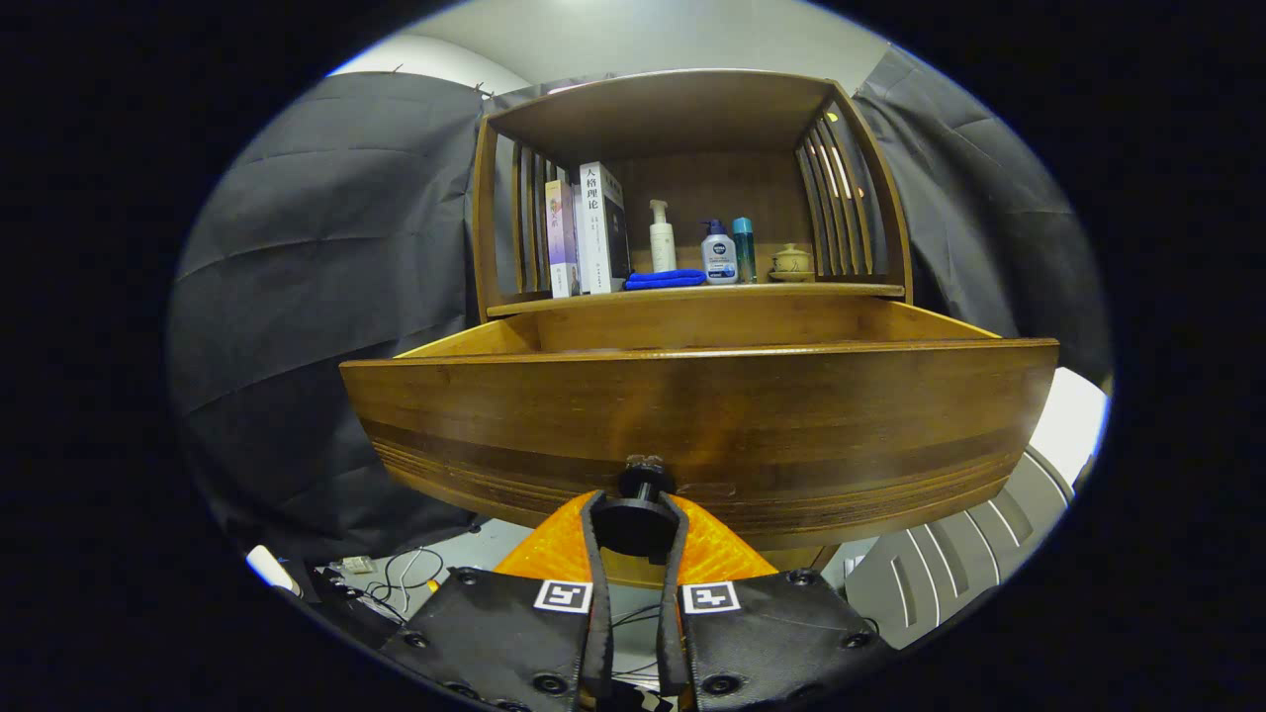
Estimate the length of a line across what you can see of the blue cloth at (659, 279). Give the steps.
Physical span: about 13.4 cm
Edge pixels: (625, 282), (706, 276)
Span in the image = sqrt((706 - 625)^2 + (282 - 276)^2) = 81 px
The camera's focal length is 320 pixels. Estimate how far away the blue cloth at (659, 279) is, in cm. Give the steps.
Depth = focal length * physical span / span in the image = 320 * 13.4 / 81 = 52.9 cm
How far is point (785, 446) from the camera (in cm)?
13.6
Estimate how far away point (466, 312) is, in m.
0.869
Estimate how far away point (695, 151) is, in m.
0.557
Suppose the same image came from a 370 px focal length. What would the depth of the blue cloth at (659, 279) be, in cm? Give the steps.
Depth = focal length * physical span / span in the image = 370 * 13.4 / 81 = 61.2 cm
